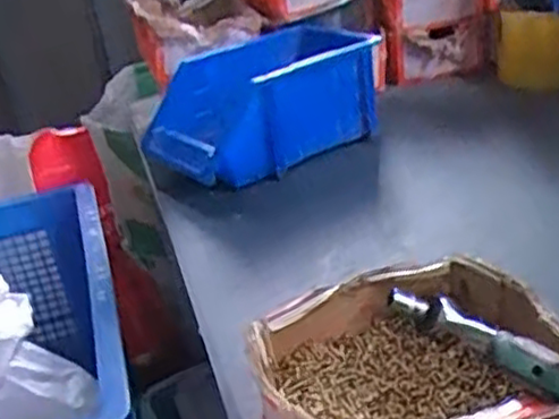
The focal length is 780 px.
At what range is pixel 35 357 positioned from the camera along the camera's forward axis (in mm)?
932

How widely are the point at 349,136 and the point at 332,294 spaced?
45.8 centimetres

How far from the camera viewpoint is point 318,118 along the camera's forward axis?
0.881 metres

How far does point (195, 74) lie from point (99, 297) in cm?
27.7

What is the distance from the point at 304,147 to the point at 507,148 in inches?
8.86

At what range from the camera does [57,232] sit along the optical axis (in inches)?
42.20

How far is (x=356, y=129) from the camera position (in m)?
0.918

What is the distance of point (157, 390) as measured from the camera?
1139 mm

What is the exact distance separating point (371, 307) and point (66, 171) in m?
0.746

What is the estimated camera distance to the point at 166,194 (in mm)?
810

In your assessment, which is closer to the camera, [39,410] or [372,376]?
[372,376]

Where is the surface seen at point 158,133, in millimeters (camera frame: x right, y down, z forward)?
(-137, -87, 892)

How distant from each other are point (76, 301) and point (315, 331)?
74.9cm

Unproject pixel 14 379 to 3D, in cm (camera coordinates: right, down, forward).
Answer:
(-29.0, 18.7, 86.6)

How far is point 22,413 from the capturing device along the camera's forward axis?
0.870m

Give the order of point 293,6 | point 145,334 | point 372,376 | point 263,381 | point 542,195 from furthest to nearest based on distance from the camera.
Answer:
point 145,334 → point 293,6 → point 542,195 → point 372,376 → point 263,381

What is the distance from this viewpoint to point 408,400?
449mm

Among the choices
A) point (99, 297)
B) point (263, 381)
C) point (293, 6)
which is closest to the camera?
point (263, 381)

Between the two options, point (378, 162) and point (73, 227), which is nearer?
point (378, 162)

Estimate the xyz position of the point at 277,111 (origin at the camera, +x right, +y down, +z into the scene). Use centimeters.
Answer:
(-0.2, -10.5, 84.3)

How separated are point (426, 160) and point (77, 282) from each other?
55.1 cm

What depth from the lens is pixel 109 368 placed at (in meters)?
0.940

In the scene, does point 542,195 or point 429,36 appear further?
point 429,36
